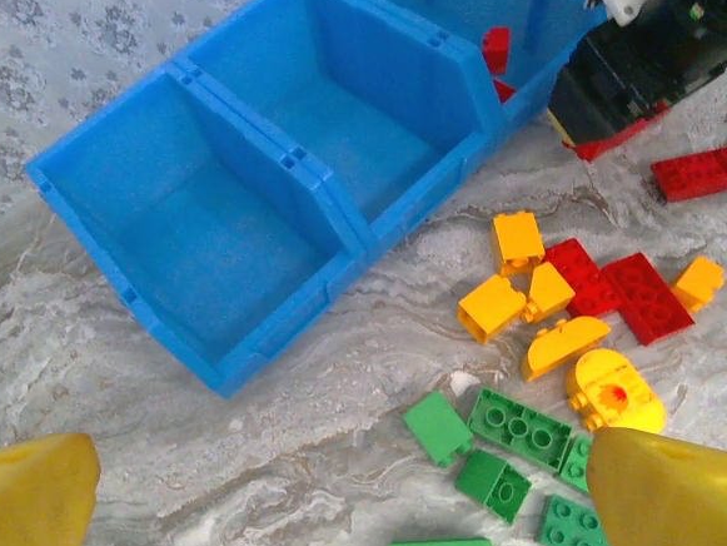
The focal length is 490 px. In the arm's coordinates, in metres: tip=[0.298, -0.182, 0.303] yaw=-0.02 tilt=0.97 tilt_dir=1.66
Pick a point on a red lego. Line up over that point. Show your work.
Red lego: pixel (650, 309)
Spot straight below the gripper: (405, 523)
Gap right in the picture ≈ 0.187 m
Gap up in the picture ≈ 0.136 m
Picture right, in the arm's axes = (cos(yaw), sin(yaw)) = (cos(-0.02), sin(-0.02)) = (1.000, -0.020)
Picture up, in the arm's axes = (-sin(yaw), cos(yaw)) = (0.020, 1.000)
Move = gap right · picture right + gap up · picture up = 0.187 · (1.000, -0.020) + 0.136 · (0.020, 1.000) = (0.190, 0.132) m
Target = tip + move = (0.298, -0.182) + (0.190, 0.132) = (0.488, -0.050) m
Length of the move = √(0.190² + 0.132²) = 0.231 m
Lined up to begin with (within 0.02 m)? 0.231 ≥ 0.02, so no
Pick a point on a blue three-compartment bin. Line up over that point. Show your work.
Blue three-compartment bin: pixel (239, 185)
Spot straight below the gripper: (405, 523)
Gap right in the picture ≈ -0.141 m
Gap up in the picture ≈ 0.297 m
Picture right, in the arm's axes = (cos(yaw), sin(yaw)) = (cos(-0.02), sin(-0.02)) = (1.000, -0.020)
Picture up, in the arm's axes = (-sin(yaw), cos(yaw)) = (0.020, 1.000)
Move = gap right · picture right + gap up · picture up = -0.141 · (1.000, -0.020) + 0.297 · (0.020, 1.000) = (-0.135, 0.300) m
Target = tip + move = (0.298, -0.182) + (-0.135, 0.300) = (0.163, 0.118) m
Length of the move = √((-0.135)² + 0.300²) = 0.329 m
Lined up to begin with (within 0.02 m)? 0.329 ≥ 0.02, so no
